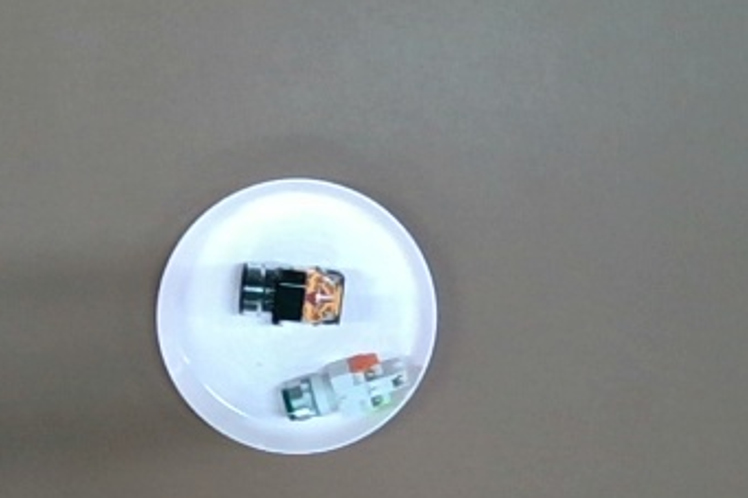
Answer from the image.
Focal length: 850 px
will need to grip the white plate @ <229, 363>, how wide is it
18.4 centimeters.
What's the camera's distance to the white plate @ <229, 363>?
58.2 centimeters.
